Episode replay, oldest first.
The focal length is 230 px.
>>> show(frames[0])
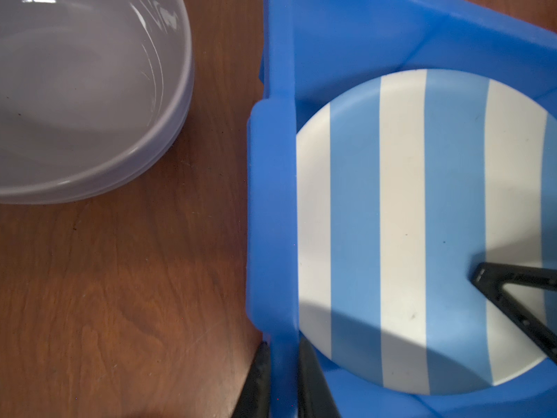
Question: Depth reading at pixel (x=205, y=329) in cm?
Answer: 17.2 cm

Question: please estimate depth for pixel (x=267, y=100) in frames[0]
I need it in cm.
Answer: 10.7 cm

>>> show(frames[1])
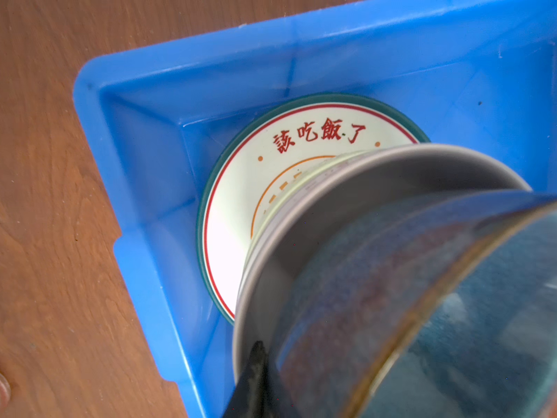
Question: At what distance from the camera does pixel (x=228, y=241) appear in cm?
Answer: 18.7 cm

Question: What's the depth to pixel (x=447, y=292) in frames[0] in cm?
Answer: 14.4 cm

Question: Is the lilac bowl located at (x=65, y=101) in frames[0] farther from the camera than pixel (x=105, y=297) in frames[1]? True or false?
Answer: false

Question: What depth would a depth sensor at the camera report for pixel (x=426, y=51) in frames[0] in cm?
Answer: 15.7 cm

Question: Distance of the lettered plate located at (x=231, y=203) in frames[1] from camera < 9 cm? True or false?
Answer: false

